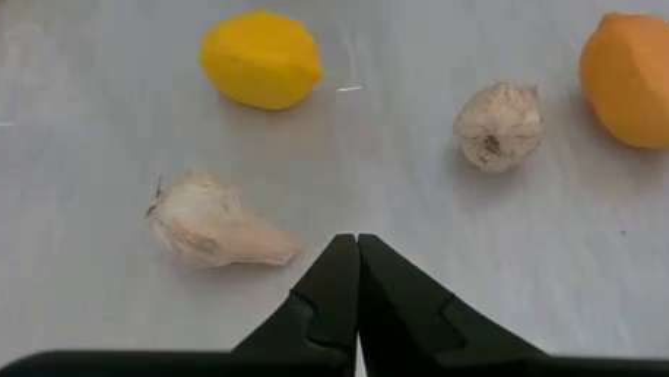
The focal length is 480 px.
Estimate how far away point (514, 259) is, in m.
0.219
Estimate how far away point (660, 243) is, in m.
0.220
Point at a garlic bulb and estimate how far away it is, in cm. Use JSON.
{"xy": [216, 221], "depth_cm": 20.0}
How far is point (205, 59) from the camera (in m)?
0.254
